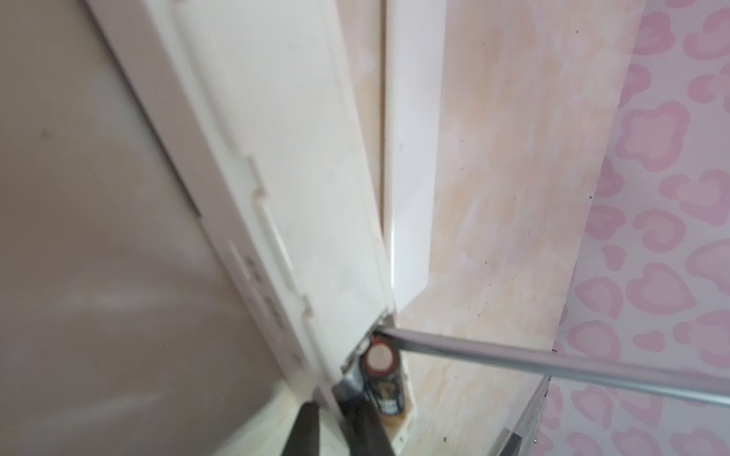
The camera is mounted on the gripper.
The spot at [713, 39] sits 50 centimetres from the camera.
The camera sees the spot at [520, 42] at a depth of 18 centimetres.
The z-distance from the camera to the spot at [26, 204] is 5 centimetres.
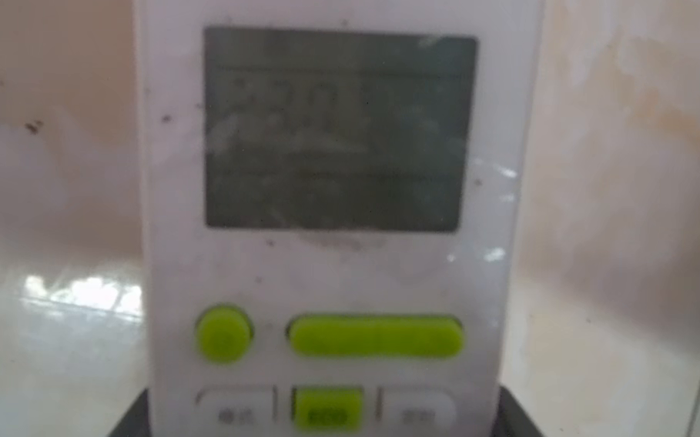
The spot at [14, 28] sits 9 centimetres from the camera.
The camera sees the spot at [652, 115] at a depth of 17 centimetres.
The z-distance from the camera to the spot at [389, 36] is 6 centimetres.
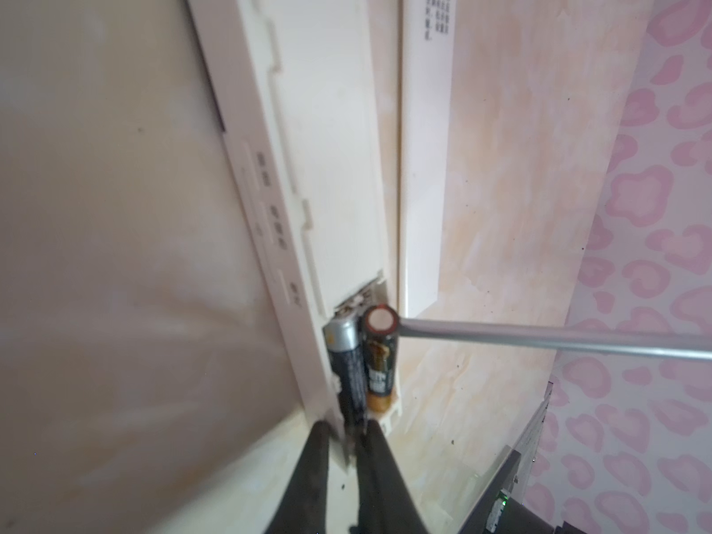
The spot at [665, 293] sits 50 centimetres from the camera.
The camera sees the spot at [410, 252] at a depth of 13 centimetres.
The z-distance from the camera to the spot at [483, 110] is 15 centimetres.
